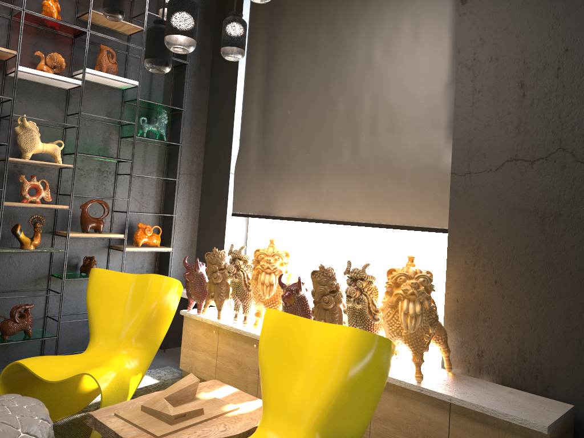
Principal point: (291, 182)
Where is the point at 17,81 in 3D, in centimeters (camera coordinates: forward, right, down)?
(400, -218, -80)

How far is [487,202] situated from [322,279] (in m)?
1.05

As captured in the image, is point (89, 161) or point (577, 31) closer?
point (577, 31)

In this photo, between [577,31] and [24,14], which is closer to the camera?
[577,31]

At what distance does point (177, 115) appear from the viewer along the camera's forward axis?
4953 mm

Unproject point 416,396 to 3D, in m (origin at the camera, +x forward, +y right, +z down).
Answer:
(2.60, 0.64, 1.10)

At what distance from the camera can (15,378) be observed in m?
2.91

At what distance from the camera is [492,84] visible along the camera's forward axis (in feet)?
9.48

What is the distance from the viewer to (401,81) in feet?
11.7

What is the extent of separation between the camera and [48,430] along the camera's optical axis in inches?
93.6

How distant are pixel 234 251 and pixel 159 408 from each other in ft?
4.41

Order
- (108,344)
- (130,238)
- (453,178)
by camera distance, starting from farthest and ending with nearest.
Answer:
(130,238)
(108,344)
(453,178)

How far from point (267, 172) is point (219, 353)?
1546mm

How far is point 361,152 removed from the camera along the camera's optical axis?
3743 millimetres

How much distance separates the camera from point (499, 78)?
2861mm

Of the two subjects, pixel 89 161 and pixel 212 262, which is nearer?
pixel 212 262

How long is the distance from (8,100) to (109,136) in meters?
0.93

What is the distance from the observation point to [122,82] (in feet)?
14.5

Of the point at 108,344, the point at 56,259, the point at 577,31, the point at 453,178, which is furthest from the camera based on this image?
the point at 56,259

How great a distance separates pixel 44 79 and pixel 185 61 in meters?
1.30

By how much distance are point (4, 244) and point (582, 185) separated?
3988 millimetres

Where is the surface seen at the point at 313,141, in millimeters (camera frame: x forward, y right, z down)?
(4085, 173, -330)

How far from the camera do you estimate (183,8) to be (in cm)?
193
